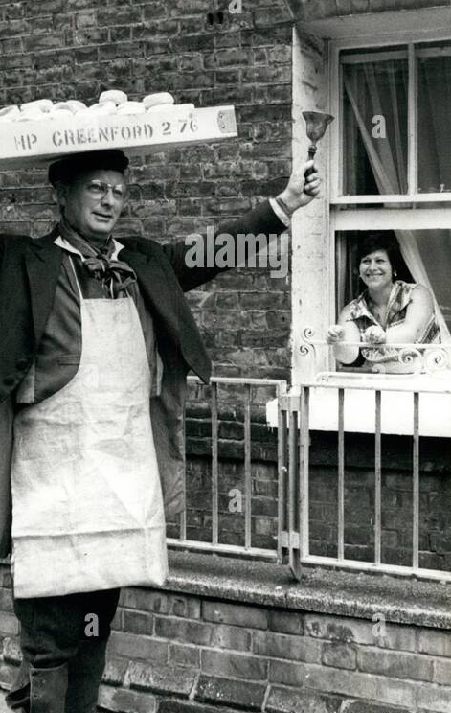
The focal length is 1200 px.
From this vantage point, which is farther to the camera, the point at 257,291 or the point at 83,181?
the point at 257,291

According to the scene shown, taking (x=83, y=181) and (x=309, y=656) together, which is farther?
(x=309, y=656)

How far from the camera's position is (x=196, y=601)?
5050 mm

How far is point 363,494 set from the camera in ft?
17.3

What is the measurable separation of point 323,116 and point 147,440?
1272mm

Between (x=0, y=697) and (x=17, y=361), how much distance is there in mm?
2197

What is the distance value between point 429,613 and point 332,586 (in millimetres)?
452

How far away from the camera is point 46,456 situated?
3.94m

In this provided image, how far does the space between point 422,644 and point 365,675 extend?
0.88ft

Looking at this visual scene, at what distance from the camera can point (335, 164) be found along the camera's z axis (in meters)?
5.59

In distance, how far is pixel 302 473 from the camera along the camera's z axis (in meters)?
4.88

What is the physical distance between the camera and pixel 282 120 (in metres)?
5.37

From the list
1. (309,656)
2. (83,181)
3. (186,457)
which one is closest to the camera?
(83,181)

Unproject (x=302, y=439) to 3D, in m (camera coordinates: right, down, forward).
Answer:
(0.31, 0.33, 4.87)

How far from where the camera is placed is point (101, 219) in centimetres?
396

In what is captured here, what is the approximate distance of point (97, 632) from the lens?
4.16m

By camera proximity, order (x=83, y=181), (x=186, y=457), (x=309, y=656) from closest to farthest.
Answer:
(x=83, y=181), (x=309, y=656), (x=186, y=457)

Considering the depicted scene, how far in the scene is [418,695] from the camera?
457 cm

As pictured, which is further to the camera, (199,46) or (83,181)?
(199,46)

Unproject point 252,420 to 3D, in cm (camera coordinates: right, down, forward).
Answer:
(12, 29, 545)

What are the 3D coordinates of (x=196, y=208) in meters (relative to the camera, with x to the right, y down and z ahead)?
(-0.13, -0.69, 5.62)

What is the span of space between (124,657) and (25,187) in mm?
2388

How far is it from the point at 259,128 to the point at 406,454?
5.26 ft
